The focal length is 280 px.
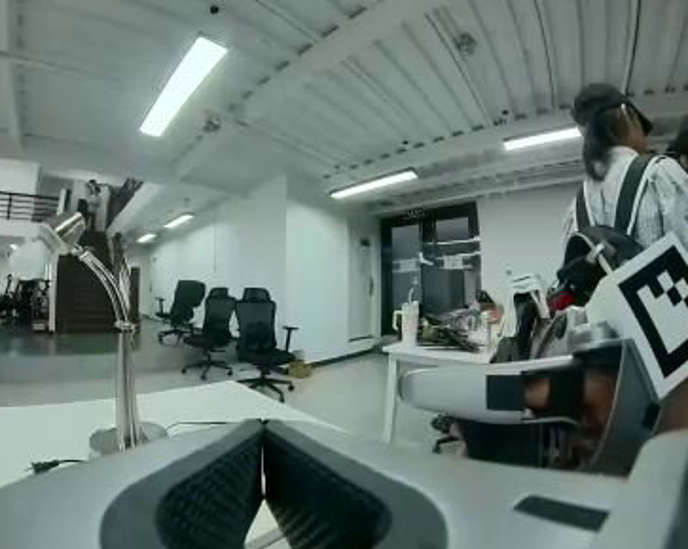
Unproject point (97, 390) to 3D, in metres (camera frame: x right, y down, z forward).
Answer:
(-2.493, 1.259, 2.113)

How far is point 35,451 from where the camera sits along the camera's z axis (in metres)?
0.261

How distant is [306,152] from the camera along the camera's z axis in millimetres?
3443

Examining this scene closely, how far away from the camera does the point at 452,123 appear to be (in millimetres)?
3022

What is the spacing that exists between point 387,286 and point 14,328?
7.161m

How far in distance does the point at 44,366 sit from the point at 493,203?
675.8 cm

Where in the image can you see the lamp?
(118, 354)

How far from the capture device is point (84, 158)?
233.9 cm

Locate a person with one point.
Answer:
[626,192]

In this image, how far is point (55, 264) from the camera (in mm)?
3232

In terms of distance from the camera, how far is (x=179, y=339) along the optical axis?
405.9cm

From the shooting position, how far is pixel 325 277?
14.440 ft

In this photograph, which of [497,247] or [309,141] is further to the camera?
[497,247]

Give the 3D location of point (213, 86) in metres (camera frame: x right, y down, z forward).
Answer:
(-1.035, -1.678, 2.053)

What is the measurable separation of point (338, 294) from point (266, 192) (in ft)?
6.446

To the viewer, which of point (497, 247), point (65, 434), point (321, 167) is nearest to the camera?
point (65, 434)

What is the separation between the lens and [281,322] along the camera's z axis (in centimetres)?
377.7

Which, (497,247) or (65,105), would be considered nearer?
(65,105)

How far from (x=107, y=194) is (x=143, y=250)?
1.860 metres
